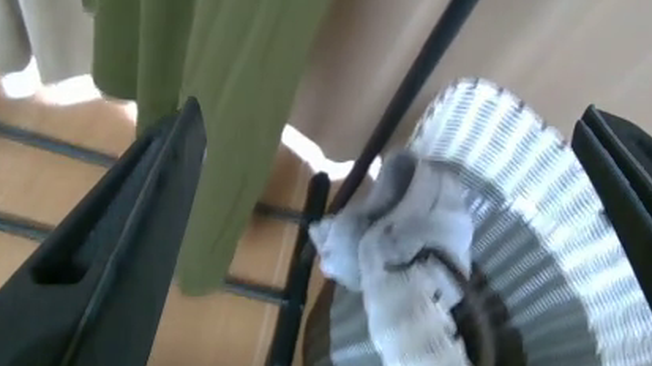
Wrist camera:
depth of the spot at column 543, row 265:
30.5 in
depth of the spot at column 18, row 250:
31.7 in
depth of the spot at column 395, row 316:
20.6 in
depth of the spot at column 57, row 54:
36.8 in
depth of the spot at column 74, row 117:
35.9 in
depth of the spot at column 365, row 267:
21.3 in
